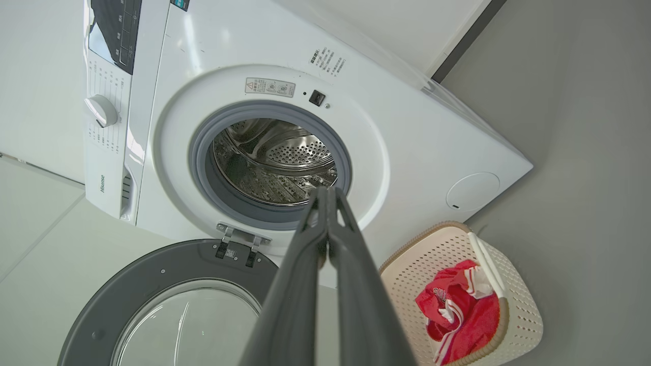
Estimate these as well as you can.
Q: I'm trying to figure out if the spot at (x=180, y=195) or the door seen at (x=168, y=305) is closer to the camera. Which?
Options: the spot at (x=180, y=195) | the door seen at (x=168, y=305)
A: the door seen at (x=168, y=305)
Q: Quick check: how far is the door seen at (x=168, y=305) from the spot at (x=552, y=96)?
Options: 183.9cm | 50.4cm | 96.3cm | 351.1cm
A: 96.3cm
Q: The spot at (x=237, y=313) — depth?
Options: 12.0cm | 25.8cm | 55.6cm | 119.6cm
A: 55.6cm
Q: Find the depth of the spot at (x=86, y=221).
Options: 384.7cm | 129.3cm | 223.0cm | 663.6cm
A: 129.3cm
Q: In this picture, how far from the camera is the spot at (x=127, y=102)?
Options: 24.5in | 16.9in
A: 16.9in
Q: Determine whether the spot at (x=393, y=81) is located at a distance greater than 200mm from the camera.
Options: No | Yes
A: Yes
